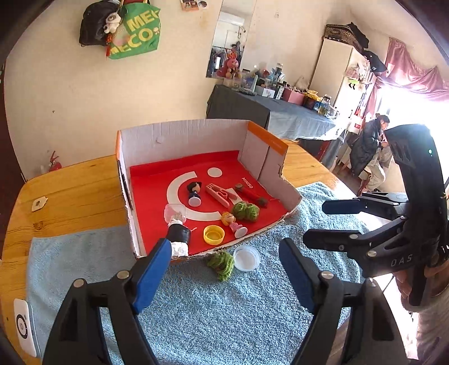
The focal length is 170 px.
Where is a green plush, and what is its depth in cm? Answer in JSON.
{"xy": [222, 261], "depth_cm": 20.7}
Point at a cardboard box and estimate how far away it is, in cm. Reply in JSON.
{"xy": [142, 147], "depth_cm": 28.7}
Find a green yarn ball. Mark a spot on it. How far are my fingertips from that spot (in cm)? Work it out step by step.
Where the fingertips would meet: at (224, 239), depth: about 13.1 cm
Green yarn ball: at (251, 214), depth: about 26.4 cm
Forward = object depth - fingertip depth = 26.4 - 13.1 = 13.3 cm
Right of the fingertips: about 4.2 cm
Down from the fingertips: about -0.4 cm
Total distance = sqrt(forward^2 + right^2 + down^2) = sqrt(13.3^2 + 4.2^2 + (-0.4)^2) = 14.0 cm
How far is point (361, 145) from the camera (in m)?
1.57
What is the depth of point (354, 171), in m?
1.78
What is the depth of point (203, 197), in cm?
31.2
